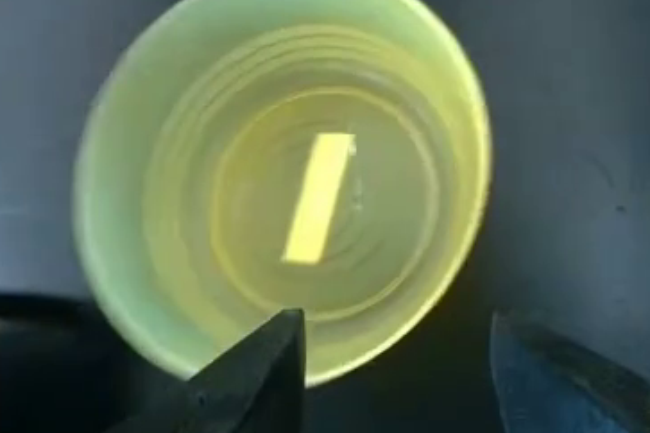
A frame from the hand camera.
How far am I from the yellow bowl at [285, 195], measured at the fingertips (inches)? 4.3 in.
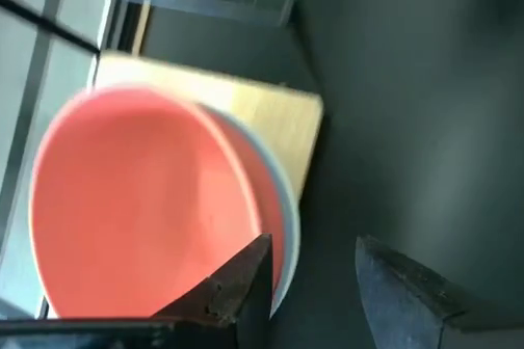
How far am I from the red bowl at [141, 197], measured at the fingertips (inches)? 6.1 in.
